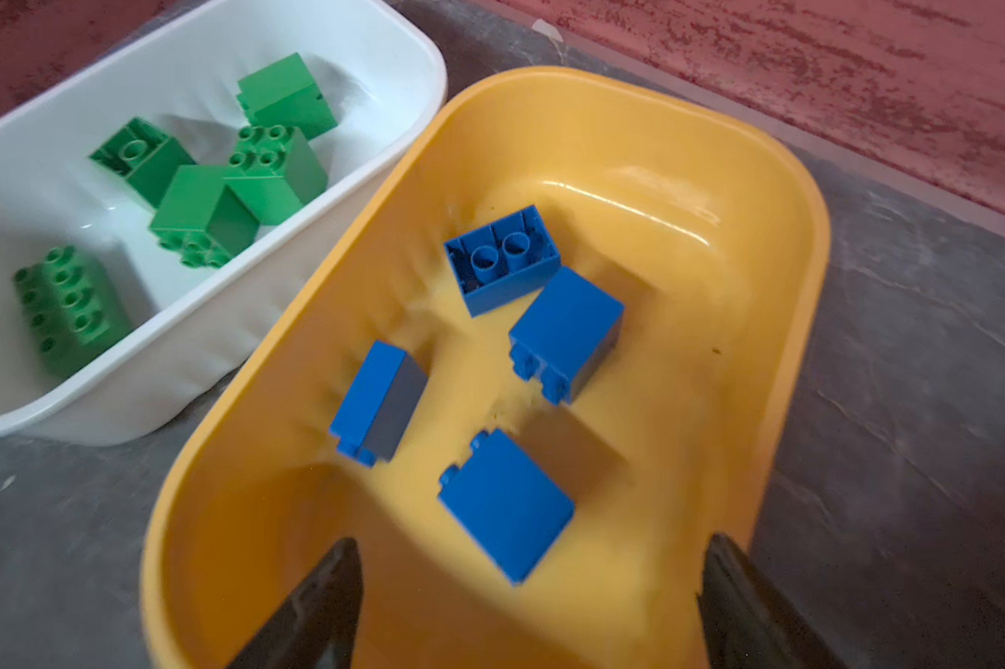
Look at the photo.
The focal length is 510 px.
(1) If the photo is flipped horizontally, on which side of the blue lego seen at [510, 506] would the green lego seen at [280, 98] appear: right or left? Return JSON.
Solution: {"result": "right"}
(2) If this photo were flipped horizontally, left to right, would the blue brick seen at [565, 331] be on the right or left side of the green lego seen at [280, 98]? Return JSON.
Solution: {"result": "left"}
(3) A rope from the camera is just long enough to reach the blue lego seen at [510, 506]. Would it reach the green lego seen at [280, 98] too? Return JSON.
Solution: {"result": "no"}
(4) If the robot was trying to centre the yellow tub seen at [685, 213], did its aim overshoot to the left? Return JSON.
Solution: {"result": "yes"}
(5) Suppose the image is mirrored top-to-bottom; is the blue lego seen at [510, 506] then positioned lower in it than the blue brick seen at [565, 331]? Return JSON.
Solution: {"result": "no"}
